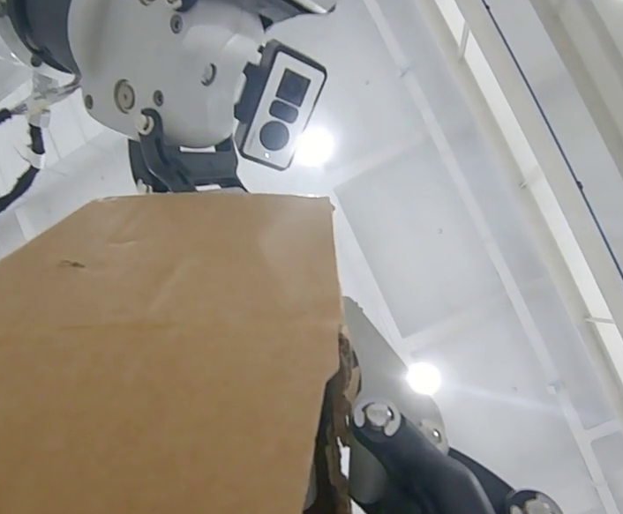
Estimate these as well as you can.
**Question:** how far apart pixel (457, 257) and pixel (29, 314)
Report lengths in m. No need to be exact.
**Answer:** 5.09 meters.

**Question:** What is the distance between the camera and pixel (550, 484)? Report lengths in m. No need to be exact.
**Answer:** 4.13 meters.

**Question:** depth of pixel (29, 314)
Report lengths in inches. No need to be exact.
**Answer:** 3 inches.

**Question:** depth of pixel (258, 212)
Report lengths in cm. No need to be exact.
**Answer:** 11 centimeters.

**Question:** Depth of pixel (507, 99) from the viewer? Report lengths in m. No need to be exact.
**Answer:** 4.34 meters.

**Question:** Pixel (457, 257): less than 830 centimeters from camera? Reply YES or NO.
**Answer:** YES.

